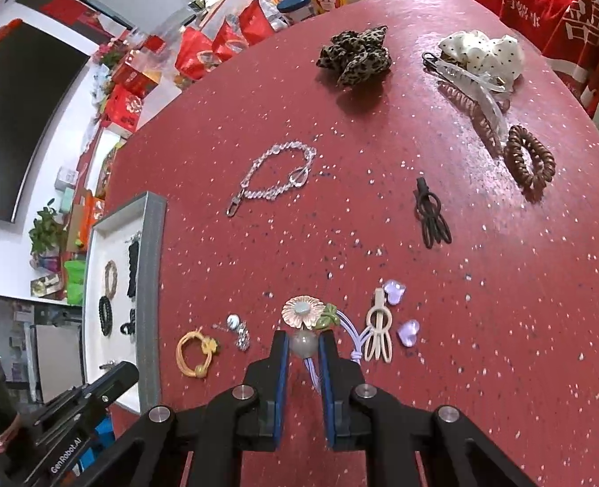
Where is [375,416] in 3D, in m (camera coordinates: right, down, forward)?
(0.020, 0.045, 0.059)

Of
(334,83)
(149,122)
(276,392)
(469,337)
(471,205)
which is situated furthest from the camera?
(149,122)

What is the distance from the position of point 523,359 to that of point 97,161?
7.409ft

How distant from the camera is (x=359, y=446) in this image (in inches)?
2.27

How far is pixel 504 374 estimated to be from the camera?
0.457 feet

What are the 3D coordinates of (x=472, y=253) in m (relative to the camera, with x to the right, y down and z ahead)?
(0.129, 0.005, 0.175)

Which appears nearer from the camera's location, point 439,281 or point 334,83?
point 439,281

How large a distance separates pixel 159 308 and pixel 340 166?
269mm

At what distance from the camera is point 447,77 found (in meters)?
0.209

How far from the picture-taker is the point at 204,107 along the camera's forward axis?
0.376 metres

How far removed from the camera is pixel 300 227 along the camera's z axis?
0.799 feet

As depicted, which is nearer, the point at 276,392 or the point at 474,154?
the point at 276,392

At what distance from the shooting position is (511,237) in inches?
6.39

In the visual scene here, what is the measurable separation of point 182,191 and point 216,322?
0.606 ft

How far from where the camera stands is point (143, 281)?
292 millimetres

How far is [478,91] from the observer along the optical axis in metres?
0.177

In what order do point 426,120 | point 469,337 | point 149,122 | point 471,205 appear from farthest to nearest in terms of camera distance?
point 149,122, point 426,120, point 471,205, point 469,337

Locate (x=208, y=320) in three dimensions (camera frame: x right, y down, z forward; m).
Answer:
(-0.094, 0.078, 0.264)

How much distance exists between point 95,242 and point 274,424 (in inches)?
20.06

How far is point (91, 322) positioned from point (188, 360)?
0.873 feet

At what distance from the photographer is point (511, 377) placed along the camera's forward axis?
0.136 meters

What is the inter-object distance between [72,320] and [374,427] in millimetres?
1482

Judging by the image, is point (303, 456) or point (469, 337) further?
point (303, 456)
